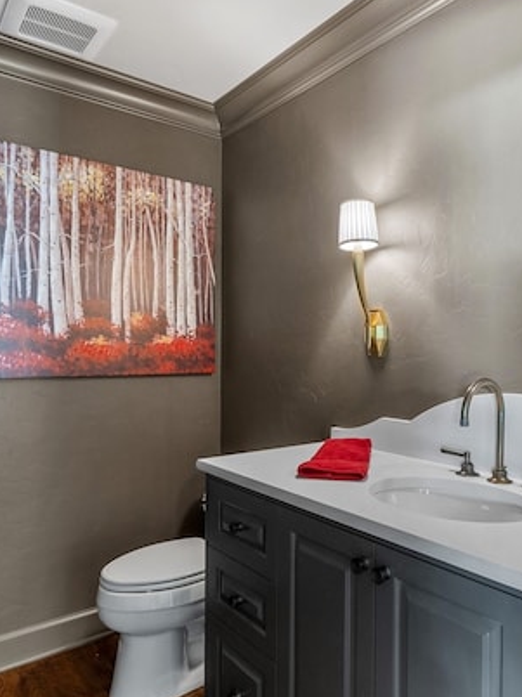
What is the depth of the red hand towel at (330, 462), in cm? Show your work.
Edges: (298, 465), (369, 468)
Actual size ≈ 20.0 cm
Apparent size = √((369 - 298)² + (468 - 465)²) = 71 px
Focal length ≈ 510 px
Distance = focal length · actual size / apparent size = 510 · 20.0 / 71 = 143.7 cm
